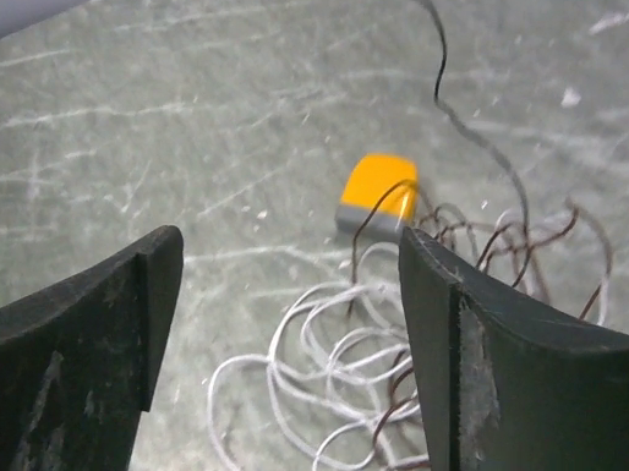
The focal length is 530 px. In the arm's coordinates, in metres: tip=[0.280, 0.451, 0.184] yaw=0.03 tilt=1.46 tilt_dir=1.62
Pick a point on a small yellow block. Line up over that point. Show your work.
Small yellow block: at (381, 171)
Where the gripper would land: (357, 380)
Offset right in the image ≈ 0.024 m
Offset up in the image ≈ 0.118 m
Image right, in the arm's axes = (cos(yaw), sin(yaw)) = (cos(0.03), sin(0.03)) = (1.000, 0.030)
Image up, in the arm's axes = (-sin(yaw), cos(yaw)) = (-0.030, 1.000)
Move = offset right × image right + offset up × image up = 0.024 × (1.000, 0.030) + 0.118 × (-0.030, 1.000) = (0.020, 0.119) m
Target = tip + move = (0.280, 0.451) + (0.020, 0.119) = (0.300, 0.570) m
Distance to move = √(0.020² + 0.119²) = 0.121 m
Already lined up (within 0.02 m)? 0.121 ≥ 0.02, so no
